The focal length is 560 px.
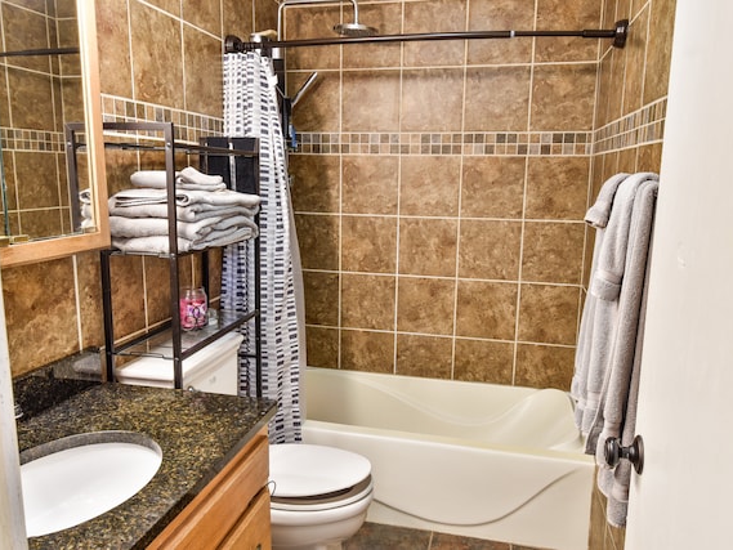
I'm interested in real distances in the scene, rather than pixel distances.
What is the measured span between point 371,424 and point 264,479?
61.9 inches

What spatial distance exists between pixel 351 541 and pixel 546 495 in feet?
2.56

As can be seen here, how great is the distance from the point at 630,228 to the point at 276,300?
1.43 m

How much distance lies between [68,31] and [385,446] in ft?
5.81

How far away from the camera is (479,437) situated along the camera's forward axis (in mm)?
2757

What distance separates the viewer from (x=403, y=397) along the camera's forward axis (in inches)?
113

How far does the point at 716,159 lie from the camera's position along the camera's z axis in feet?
2.15

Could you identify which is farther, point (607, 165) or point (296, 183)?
point (296, 183)

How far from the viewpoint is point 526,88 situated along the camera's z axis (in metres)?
2.58

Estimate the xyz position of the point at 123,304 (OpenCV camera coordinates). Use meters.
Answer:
(-0.74, 0.09, 1.70)

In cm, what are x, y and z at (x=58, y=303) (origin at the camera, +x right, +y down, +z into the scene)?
(-79, 7, 143)

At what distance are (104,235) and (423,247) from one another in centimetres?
164

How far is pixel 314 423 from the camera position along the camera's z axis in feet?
7.94

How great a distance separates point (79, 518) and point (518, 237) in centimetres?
216

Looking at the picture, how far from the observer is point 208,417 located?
4.29 feet

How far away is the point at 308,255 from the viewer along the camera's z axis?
2957 mm

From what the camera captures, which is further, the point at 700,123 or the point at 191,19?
the point at 191,19

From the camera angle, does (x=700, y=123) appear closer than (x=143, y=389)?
Yes

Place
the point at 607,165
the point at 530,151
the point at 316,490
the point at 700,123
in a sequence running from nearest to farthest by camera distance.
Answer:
1. the point at 700,123
2. the point at 316,490
3. the point at 607,165
4. the point at 530,151

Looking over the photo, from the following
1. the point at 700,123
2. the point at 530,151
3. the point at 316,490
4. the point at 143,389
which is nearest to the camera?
the point at 700,123

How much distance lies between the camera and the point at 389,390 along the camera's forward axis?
2899mm

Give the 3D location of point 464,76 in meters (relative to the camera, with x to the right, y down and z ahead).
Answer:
(0.46, -0.92, 2.63)

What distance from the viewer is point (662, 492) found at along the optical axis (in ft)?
2.58
